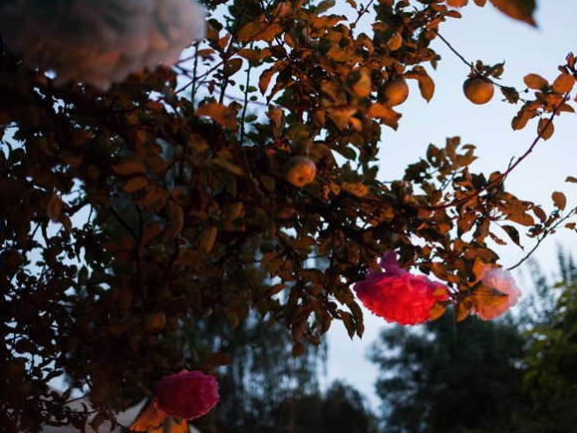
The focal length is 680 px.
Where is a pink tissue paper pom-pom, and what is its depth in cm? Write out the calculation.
Position in the image: (399, 293)
Opposite edges: (355, 283), (446, 298)
Size in the image = sqrt((446 - 355)^2 + (298 - 283)^2) = 92 px
True size: about 18.5 cm
Depth = focal length * true size / size in the image = 680 * 18.5 / 92 = 136.7 cm
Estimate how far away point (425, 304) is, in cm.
137.8
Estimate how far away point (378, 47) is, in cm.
148.6
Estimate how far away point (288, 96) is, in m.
1.57
